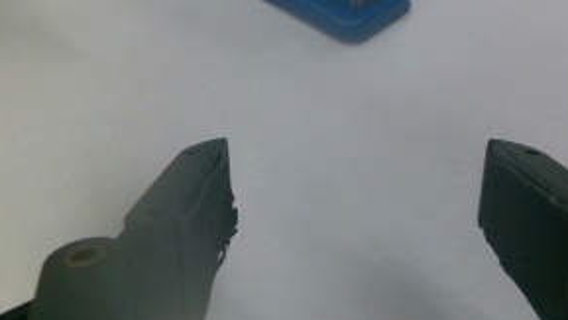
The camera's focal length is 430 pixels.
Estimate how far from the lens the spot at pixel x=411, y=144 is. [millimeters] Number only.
164

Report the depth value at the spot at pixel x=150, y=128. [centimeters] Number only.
18.3

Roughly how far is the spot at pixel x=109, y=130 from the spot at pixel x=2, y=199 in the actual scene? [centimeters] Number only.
4.5

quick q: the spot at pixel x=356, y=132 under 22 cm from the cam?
yes

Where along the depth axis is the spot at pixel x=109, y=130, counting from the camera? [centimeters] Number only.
18.5

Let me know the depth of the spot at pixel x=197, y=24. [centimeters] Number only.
22.4

